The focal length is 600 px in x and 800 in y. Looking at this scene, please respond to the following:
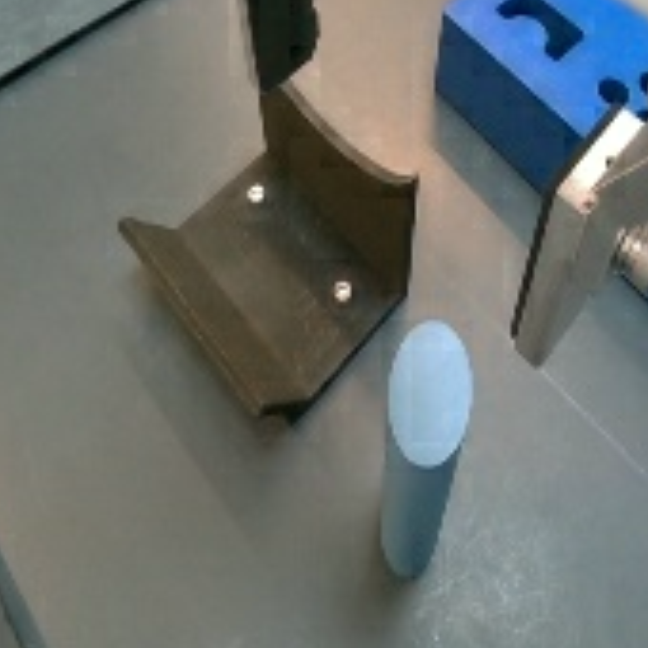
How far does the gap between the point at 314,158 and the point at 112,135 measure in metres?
0.153

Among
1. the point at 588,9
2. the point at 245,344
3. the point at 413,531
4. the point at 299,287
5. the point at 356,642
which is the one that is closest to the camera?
the point at 413,531

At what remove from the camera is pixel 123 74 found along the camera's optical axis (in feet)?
1.402

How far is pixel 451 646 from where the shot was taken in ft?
0.864

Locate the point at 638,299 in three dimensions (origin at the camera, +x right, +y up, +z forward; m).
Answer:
(0.182, 0.011, 0.329)

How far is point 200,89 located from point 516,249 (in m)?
0.231

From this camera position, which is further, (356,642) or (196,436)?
(196,436)

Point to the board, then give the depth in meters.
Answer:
(535, 85), 0.334 meters

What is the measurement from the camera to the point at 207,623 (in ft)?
0.900

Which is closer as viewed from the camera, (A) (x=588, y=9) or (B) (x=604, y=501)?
(B) (x=604, y=501)

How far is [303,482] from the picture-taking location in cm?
29.8

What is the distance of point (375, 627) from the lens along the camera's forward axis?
26.9 cm

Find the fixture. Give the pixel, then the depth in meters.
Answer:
(280, 264), 0.344 meters

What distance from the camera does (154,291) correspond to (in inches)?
13.77

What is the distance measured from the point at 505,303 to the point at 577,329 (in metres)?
0.041

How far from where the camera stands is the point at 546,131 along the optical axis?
0.337 m

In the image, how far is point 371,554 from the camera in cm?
28.2

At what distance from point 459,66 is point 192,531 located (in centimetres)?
26.4

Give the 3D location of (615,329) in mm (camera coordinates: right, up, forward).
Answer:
(165, -3, 323)
